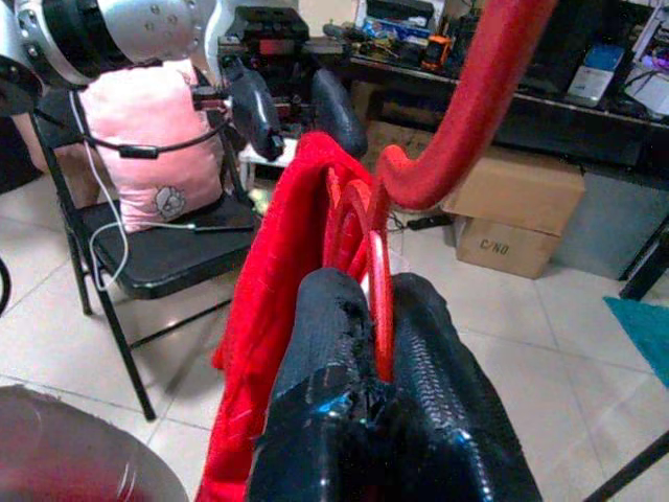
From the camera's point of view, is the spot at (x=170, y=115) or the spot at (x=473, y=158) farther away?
The spot at (x=170, y=115).
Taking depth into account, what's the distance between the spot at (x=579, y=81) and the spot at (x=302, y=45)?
1325 mm.
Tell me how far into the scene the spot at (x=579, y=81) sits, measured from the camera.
1263 mm.
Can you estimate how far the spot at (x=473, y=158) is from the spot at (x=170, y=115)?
956 mm.
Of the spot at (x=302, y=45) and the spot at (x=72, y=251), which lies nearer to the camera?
The spot at (x=302, y=45).
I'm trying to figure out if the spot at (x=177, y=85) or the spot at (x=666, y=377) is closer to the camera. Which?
The spot at (x=177, y=85).
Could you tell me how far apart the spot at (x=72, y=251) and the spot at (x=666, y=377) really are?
1623 mm.
